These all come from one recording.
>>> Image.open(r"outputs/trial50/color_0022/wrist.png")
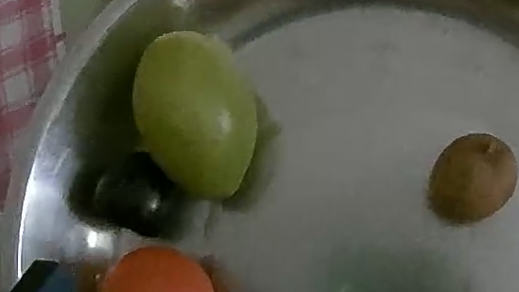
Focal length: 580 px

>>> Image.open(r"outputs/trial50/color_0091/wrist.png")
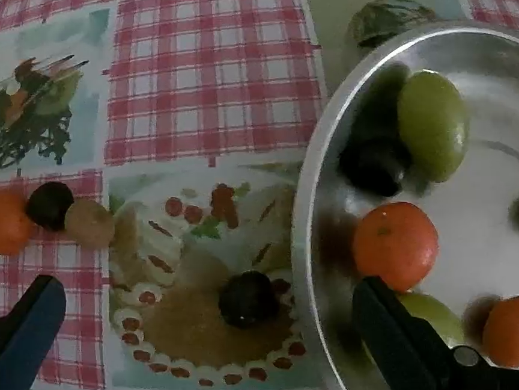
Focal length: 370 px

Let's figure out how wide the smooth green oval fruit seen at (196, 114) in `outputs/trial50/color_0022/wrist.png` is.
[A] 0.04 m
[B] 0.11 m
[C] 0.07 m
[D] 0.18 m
A
